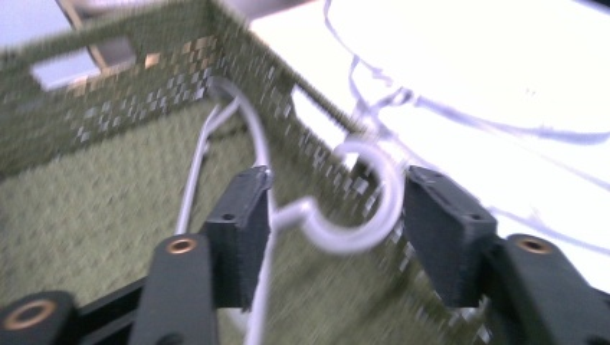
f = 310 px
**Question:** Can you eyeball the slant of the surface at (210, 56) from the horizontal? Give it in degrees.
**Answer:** around 87°

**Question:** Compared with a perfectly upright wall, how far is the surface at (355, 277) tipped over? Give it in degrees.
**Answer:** around 87°

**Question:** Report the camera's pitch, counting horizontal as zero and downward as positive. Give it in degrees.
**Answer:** around 53°

